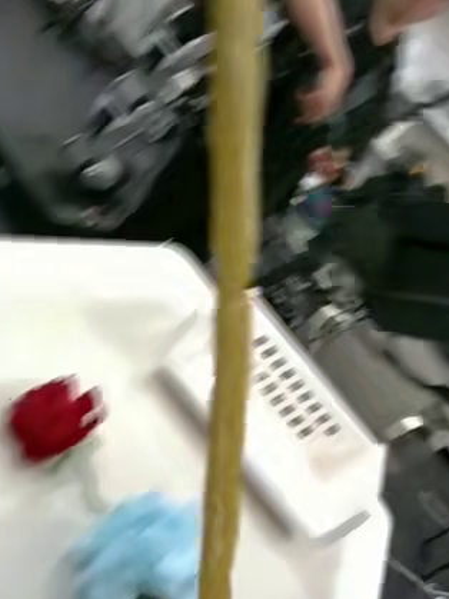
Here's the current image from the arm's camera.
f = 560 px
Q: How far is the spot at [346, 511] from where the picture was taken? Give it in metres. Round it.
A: approx. 0.8m
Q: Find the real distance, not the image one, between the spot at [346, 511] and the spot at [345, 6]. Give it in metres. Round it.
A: approx. 1.4m
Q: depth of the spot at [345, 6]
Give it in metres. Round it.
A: approx. 1.6m
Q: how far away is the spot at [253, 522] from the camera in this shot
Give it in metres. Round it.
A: approx. 0.7m
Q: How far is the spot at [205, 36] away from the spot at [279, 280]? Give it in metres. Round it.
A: approx. 1.4m
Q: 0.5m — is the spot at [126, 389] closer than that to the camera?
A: no
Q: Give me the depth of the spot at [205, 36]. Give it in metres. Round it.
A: approx. 2.3m
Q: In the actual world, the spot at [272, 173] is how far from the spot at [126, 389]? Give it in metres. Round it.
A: approx. 1.2m
